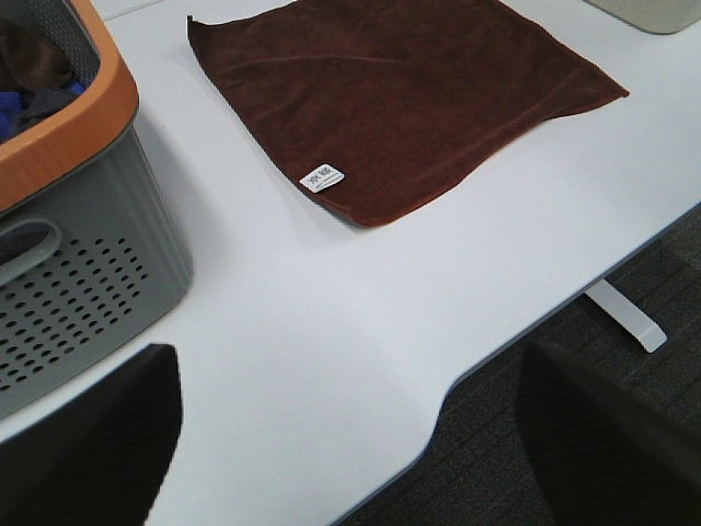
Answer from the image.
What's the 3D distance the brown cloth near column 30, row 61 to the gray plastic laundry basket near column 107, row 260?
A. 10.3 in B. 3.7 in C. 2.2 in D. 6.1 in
A
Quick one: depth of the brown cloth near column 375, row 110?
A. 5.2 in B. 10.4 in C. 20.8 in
C
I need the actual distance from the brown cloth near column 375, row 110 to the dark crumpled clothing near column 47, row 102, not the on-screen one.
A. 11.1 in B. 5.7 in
A
